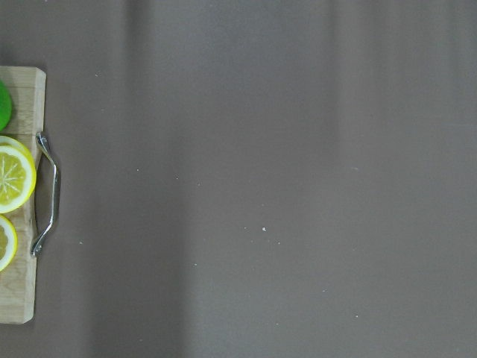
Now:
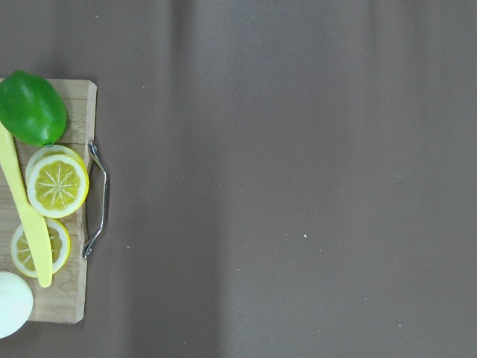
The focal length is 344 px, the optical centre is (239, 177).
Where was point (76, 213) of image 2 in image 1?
[23, 208]
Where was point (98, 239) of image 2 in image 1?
[47, 235]
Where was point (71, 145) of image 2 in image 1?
[17, 136]
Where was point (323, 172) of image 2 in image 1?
[282, 165]
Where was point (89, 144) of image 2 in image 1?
[37, 135]
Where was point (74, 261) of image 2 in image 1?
[21, 258]
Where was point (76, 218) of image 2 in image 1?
[23, 214]
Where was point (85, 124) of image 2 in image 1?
[32, 113]
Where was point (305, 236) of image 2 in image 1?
[263, 229]
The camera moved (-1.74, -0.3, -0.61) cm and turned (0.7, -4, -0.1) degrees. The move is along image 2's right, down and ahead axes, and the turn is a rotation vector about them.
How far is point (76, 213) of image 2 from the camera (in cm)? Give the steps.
Same point in image 1: (23, 208)
Lens distortion: small
Without the rotation = (23, 208) rotated by (-0.7, 4, 0.1) degrees = (55, 211)
Shift in x = 55 - 76 = -21 px
Pixels from centre = 55 - 239 = -184 px
Depth = (focal length * move right - pixels from centre * move ahead) / shift = (344 * (-1.74) - (-184) * (-0.61)) / (-21) = (-598.56 - 112.24) / (-21) = -710.8 / (-21) = 33.8 cm
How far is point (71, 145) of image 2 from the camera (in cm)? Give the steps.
Same point in image 1: (17, 136)
Lens distortion: small
Without the rotation = (17, 136) rotated by (-0.7, 4, 0.1) degrees = (50, 141)
Shift in x = 50 - 71 = -21 px
Pixels from centre = 50 - 239 = -189 px
Depth = (focal length * move right - pixels from centre * move ahead) / shift = (344 * (-1.74) - (-189) * (-0.61)) / (-21) = (-598.56 - 115.29) / (-21) = -713.85 / (-21) = 34.0 cm
